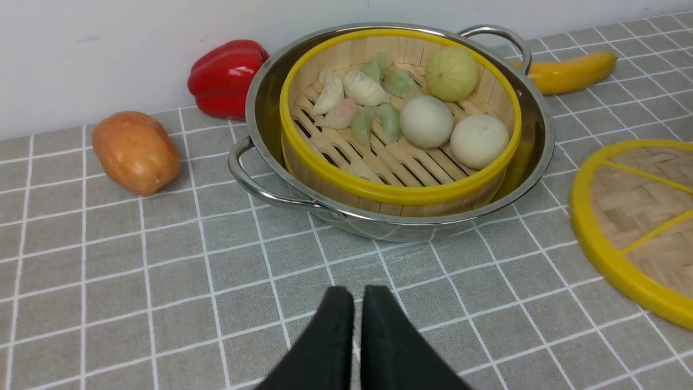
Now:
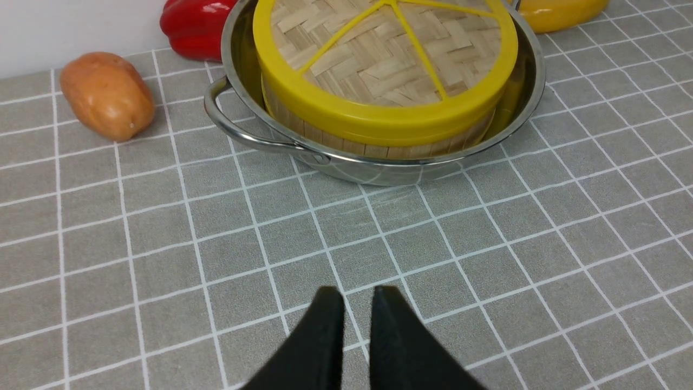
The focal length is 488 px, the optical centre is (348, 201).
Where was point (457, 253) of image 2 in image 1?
[470, 311]
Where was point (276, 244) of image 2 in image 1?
[292, 298]
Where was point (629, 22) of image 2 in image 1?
[636, 84]
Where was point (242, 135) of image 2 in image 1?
[263, 193]
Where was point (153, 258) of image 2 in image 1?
[171, 311]
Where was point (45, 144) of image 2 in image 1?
[73, 197]
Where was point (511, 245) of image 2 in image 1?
[524, 303]
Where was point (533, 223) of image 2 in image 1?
[545, 282]
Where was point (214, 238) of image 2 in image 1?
[231, 291]
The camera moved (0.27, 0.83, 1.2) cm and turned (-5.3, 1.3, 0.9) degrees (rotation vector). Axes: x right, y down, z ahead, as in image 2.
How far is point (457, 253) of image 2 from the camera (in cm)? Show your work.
In image 1: (470, 311)
Lens distortion: small
Without the rotation = (470, 311) rotated by (5.3, -1.3, -0.9) degrees = (458, 262)
Shift in y = 262 - 253 = 9 px, too small to triangulate
Depth by eye ≈ 38.6 cm
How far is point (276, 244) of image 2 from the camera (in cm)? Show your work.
In image 1: (292, 298)
Lens distortion: small
Without the rotation = (292, 298) rotated by (5.3, -1.3, -0.9) degrees = (283, 253)
Shift in y = 253 - 244 = 9 px, too small to triangulate
Depth by eye ≈ 37.7 cm
